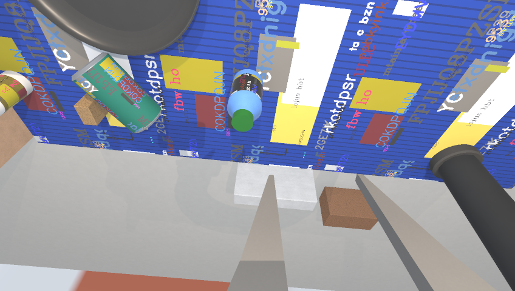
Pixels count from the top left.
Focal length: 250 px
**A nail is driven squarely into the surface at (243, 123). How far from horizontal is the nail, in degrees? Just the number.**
90

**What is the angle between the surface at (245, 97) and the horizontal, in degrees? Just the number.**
61

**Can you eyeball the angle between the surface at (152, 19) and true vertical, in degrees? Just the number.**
90

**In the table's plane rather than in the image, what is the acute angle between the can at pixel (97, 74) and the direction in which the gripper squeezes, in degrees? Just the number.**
61

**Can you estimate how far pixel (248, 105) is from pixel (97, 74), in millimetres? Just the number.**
223

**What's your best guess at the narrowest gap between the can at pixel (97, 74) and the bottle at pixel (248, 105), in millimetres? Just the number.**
132

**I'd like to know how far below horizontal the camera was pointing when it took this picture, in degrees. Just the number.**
46

